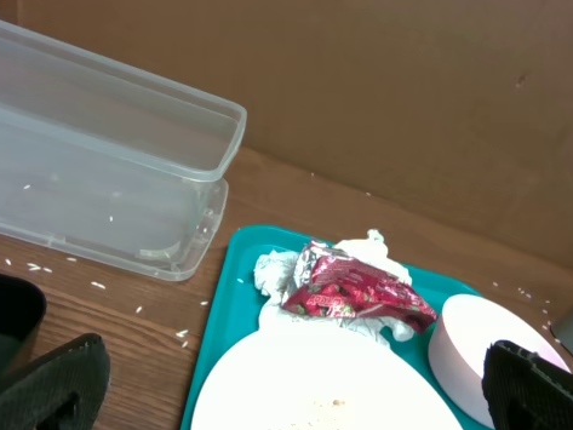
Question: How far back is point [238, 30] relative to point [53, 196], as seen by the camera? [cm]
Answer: Around 22.4 cm

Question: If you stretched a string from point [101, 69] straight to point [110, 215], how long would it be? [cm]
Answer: Around 17.7 cm

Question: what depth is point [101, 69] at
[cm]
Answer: Around 40.6 cm

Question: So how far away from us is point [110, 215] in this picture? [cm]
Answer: Around 32.2 cm

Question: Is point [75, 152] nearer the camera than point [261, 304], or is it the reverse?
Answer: Point [75, 152]

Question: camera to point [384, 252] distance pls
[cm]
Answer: Around 37.7 cm

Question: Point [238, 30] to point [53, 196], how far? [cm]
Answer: Around 34.6 cm

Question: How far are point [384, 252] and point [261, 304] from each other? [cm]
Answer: Around 13.0 cm

